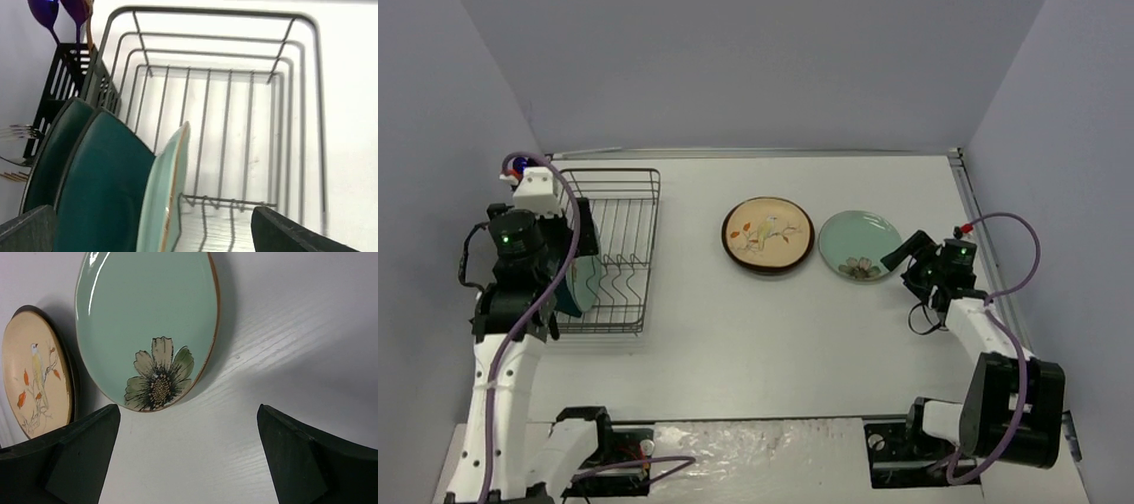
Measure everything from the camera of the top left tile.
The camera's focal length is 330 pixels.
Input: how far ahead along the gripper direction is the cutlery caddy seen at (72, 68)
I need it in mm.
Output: Roughly 278 millimeters ahead of the tips.
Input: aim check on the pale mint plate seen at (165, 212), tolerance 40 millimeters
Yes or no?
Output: no
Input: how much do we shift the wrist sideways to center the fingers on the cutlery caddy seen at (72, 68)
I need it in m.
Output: 0.112 meters left, more or less.
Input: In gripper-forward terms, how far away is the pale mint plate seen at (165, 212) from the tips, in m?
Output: 0.045 meters along the approach axis.
